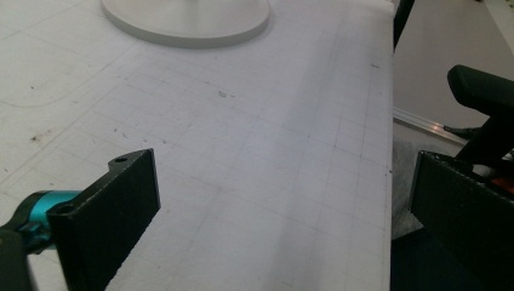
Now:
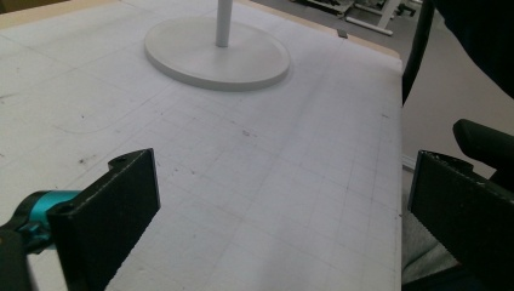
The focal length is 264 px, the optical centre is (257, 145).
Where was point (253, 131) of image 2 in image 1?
[231, 91]
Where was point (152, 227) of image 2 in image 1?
hidden
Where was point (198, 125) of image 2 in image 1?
[168, 89]
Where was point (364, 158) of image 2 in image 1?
[352, 113]
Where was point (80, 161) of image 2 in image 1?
[33, 139]
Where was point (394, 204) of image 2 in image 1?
[384, 160]
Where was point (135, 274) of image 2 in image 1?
hidden
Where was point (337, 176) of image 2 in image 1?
[324, 134]
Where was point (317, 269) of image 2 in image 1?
[302, 235]
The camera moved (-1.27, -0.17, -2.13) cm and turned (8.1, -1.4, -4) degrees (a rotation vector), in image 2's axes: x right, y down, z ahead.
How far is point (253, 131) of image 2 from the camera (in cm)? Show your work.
In image 1: (231, 91)
Lens distortion: small
With the camera's turn undone = (231, 91) rotated by (-8.1, 1.4, 4) degrees = (240, 128)
Disparity in x = 240 − 253 = -13 px
Pixels from centre = 240 − 257 = -17 px
Depth = (focal length × move right − pixels from centre × move ahead) / disparity = (264 × (-1.27) − (-17) × (-2.13)) / (-13) = (-335.28 − 36.21) / (-13) = -371.49 / (-13) = 28.6 cm
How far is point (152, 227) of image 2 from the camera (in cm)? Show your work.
In image 1: hidden, so can't triangulate
Depth ≈ 18.3 cm
